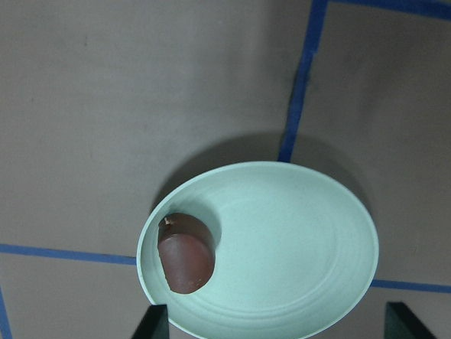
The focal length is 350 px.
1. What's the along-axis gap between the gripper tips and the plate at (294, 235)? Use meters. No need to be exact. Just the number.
0.15
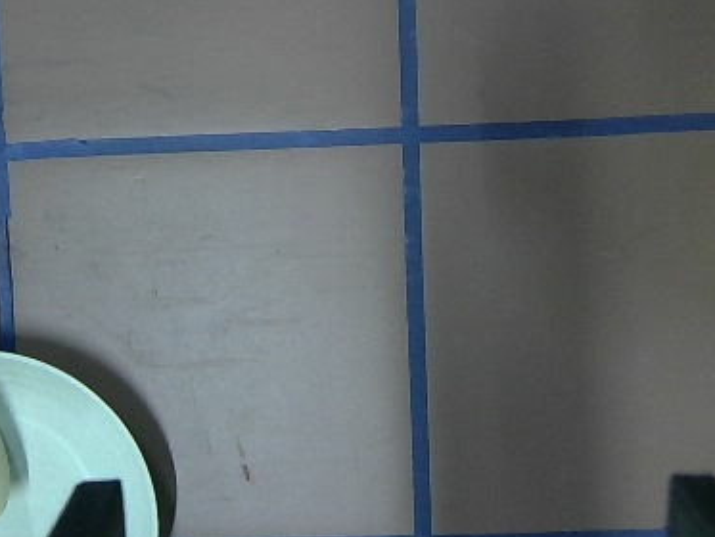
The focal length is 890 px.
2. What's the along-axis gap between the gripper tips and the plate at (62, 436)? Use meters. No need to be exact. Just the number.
0.35
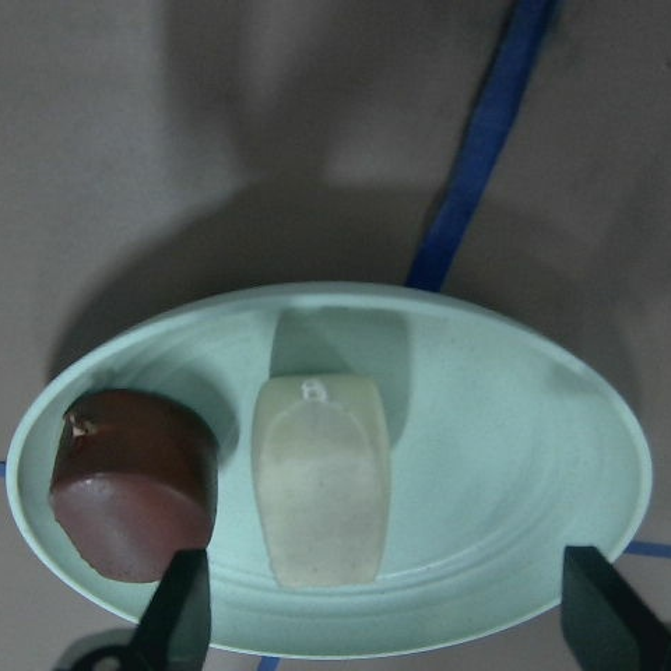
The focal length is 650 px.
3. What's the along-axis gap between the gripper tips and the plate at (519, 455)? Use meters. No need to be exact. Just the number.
0.06
